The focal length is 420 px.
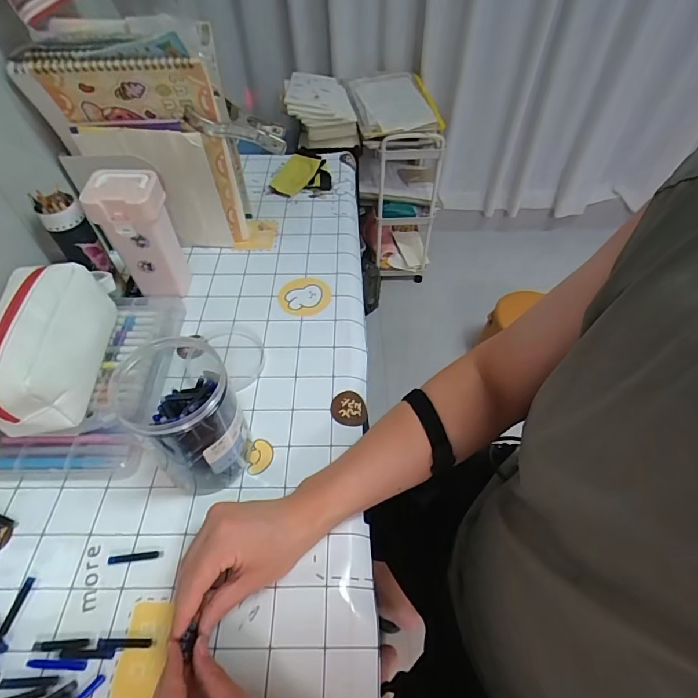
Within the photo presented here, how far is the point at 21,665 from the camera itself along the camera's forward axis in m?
0.369

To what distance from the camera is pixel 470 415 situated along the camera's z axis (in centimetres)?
43.4

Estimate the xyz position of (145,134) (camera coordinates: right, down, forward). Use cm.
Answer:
(-26.7, -28.2, 55.8)

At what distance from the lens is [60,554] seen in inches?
16.85

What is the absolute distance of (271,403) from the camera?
536 millimetres

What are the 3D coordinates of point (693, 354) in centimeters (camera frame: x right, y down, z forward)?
(17.7, 0.3, 21.7)

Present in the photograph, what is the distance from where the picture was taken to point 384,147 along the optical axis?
4.468ft

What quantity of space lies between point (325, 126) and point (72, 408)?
1.175 meters

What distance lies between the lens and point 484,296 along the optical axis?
199.7 centimetres

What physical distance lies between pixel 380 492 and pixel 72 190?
605 mm

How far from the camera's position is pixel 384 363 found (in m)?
1.846

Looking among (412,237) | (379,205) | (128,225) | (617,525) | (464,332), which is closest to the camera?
(617,525)

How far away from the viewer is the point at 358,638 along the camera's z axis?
15.18 inches

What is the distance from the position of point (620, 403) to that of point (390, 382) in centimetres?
156.7

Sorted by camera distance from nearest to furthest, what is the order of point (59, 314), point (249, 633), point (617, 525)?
point (617, 525)
point (249, 633)
point (59, 314)

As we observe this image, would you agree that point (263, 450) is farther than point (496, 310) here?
No

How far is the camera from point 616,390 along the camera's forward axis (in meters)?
0.254

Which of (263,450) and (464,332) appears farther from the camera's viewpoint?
(464,332)

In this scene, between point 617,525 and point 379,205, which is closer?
point 617,525

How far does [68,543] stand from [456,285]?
179.8 cm

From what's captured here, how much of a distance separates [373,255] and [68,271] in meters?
1.430

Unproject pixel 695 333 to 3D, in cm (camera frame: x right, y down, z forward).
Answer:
(17.9, -0.8, 21.7)

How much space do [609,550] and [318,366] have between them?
1.281ft
